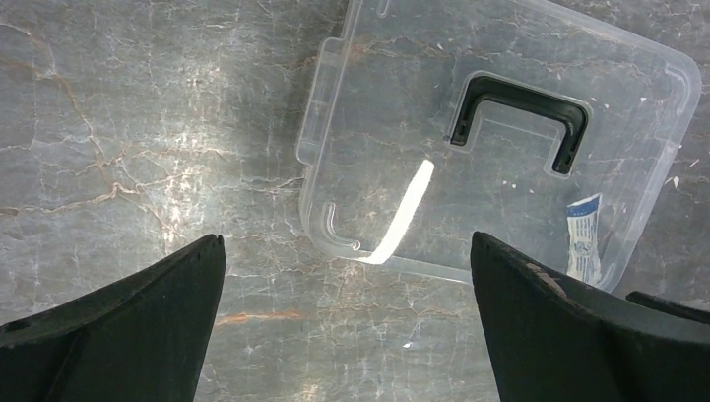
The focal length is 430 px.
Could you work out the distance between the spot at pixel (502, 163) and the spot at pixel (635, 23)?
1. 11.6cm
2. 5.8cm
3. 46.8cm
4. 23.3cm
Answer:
1
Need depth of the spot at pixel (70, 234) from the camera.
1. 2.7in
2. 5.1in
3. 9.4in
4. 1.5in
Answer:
3
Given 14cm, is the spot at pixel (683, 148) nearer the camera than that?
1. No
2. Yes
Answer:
1
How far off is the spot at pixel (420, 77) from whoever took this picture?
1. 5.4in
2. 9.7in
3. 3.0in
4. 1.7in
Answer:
2
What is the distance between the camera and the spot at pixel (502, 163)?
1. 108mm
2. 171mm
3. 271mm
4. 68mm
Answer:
3
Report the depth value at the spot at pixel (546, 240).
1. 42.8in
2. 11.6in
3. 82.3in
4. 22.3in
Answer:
2
